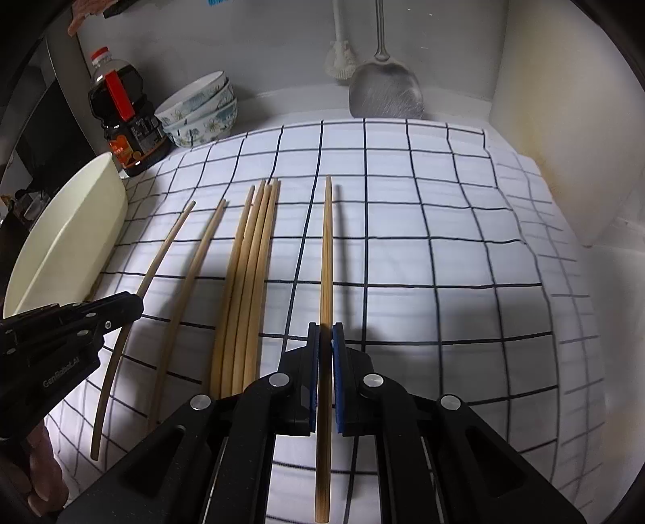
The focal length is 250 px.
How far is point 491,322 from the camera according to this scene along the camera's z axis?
0.446ft

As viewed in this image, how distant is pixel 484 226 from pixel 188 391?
256 mm

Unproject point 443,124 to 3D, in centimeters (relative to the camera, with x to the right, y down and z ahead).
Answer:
(13.6, -17.1, 22.0)

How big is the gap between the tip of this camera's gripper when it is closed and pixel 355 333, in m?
0.03

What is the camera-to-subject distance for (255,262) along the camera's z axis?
179mm

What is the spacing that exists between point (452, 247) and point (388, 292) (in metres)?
0.06

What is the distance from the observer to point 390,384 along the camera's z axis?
7.4cm

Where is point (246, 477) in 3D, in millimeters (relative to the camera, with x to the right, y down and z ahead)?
(-17, 45, 39)

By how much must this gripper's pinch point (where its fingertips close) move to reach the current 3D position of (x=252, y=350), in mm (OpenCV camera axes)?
(-45, 10, 15)

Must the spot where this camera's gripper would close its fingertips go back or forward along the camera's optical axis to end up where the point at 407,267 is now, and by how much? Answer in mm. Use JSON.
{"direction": "forward", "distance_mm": 37}

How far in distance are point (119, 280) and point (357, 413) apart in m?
0.26

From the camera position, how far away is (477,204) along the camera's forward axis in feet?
0.62

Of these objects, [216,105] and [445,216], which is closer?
[445,216]

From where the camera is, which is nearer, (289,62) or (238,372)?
(238,372)

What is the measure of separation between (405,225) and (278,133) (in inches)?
7.28

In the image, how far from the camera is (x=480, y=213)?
0.598 ft

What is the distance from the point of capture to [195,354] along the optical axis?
14.8cm

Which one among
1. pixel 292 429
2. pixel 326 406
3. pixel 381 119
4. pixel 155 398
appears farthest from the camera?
pixel 381 119

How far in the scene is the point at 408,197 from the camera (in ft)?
0.66

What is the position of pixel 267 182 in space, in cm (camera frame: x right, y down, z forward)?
(-5.7, -9.3, 23.3)

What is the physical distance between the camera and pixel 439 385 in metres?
0.12

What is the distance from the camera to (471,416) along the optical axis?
2.18 inches

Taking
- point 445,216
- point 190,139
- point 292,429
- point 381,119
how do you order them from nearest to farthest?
point 292,429 → point 445,216 → point 381,119 → point 190,139

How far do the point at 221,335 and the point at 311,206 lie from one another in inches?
5.00

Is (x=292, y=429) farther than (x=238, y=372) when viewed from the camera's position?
No

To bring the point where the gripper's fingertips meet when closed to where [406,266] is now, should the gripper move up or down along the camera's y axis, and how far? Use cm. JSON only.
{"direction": "up", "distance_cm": 4.2}

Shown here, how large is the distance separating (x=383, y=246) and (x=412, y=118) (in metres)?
0.20
